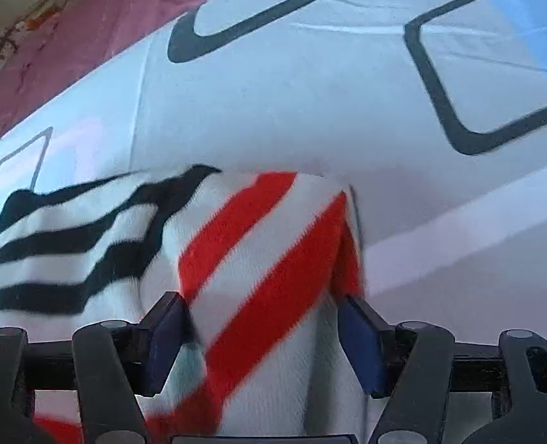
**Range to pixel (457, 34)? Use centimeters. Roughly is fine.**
23 centimeters

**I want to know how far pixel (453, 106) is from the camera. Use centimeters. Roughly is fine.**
21 centimeters

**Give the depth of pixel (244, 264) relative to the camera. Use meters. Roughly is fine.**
0.15 meters

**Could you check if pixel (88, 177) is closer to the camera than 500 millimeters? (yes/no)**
yes

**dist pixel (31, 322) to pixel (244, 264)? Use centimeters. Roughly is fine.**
10 centimeters

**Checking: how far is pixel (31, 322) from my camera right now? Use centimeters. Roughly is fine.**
18 centimeters

